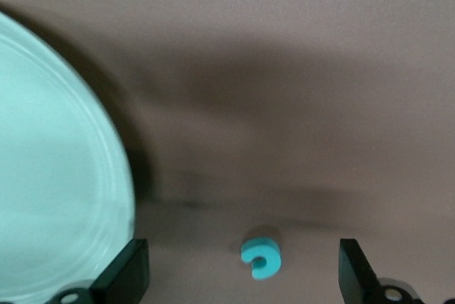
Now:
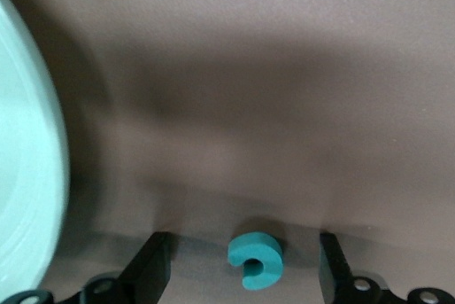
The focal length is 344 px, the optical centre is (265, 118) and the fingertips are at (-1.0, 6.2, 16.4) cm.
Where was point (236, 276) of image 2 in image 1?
[247, 269]
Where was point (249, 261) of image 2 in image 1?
[257, 258]
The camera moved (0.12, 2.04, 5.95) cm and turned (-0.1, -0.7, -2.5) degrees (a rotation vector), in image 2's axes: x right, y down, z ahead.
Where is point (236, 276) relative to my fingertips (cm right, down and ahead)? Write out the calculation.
In image 1: (247, 269)
Lens distortion: small
Without the rotation = (247, 269) rotated by (0.1, 0.7, 2.5) degrees = (245, 267)
Shift in x = 245 - 236 = 9 px, too small to triangulate
Depth: about 15.6 cm
Right of the camera = (x - centre x) * depth / focal length = (236 - 265) * 15.6 / 344 = -1.3 cm
Down from the camera = (y - centre y) * depth / focal length = (276 - 118) * 15.6 / 344 = 7.2 cm
Offset = (right, down, depth) - fingertips = (-1.3, 7.2, 15.6) - (-1.0, 6.2, 16.4) = (-0.3, 1.0, -0.8) cm
Between the fingers? yes
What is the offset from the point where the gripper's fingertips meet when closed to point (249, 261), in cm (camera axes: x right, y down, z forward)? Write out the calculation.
In image 1: (257, 258)
Lens distortion: small
Without the rotation = (257, 258) rotated by (0.1, 0.7, 2.5) degrees = (255, 257)
Shift in x = 255 - 249 = 6 px, too small to triangulate
Depth: about 15.4 cm
Right of the camera = (x - centre x) * depth / focal length = (249 - 265) * 15.4 / 344 = -0.7 cm
Down from the camera = (y - centre y) * depth / focal length = (261 - 118) * 15.4 / 344 = 6.4 cm
Offset = (right, down, depth) - fingertips = (-0.7, 6.4, 15.4) - (-1.0, 6.2, 16.4) = (0.3, 0.2, -1.0) cm
Between the fingers? yes
